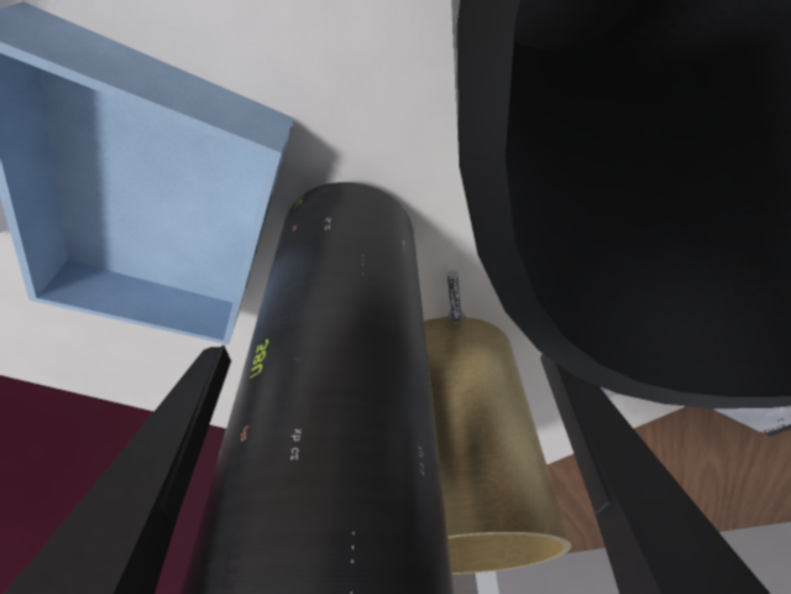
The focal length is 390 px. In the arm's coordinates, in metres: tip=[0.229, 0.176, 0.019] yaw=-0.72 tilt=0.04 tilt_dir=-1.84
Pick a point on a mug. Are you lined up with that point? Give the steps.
Mug: pixel (490, 453)
Going straight down, the gripper lands at: (383, 198)
Gap right in the picture ≈ 0.041 m
Gap up in the picture ≈ -0.074 m
Picture right, in the arm's axes = (cos(yaw), sin(yaw)) = (cos(-0.72), sin(-0.72)) = (0.752, -0.659)
Picture up, in the arm's axes = (-sin(yaw), cos(yaw)) = (0.659, 0.752)
Move = gap right × picture right + gap up × picture up = 0.041 × (0.752, -0.659) + (-0.074) × (0.659, 0.752) = (-0.018, -0.083) m
New position = tip + move = (0.229, 0.176) + (-0.018, -0.083) = (0.211, 0.093) m
Length of the move = √((-0.018)² + (-0.083)²) = 0.085 m
Lined up (within 0.02 m)? 0.085 ≥ 0.02, so no
